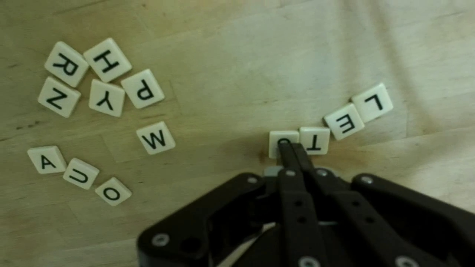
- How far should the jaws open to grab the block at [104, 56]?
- 2.0cm
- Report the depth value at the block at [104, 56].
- 14.8cm
